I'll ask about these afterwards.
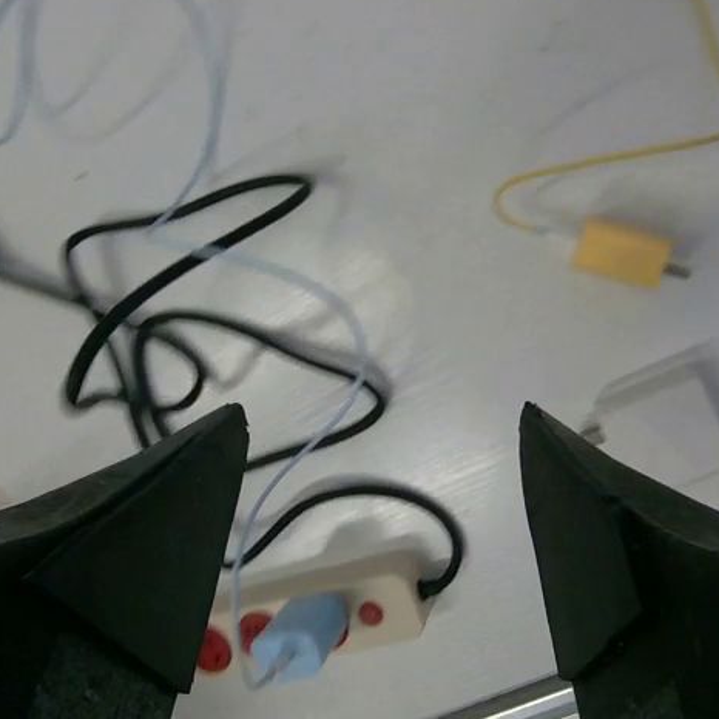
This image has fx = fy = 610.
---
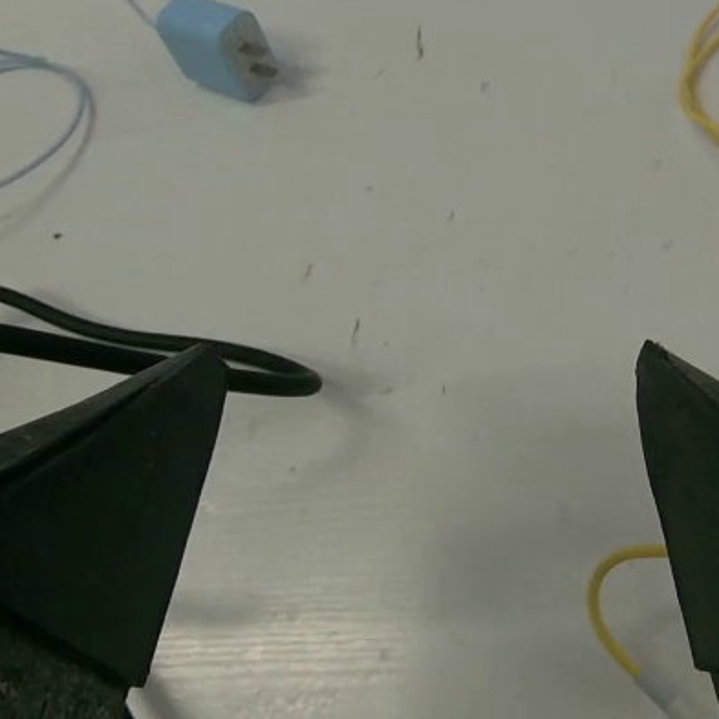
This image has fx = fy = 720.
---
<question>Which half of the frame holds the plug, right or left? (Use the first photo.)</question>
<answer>right</answer>
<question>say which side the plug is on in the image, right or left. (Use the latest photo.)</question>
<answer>left</answer>
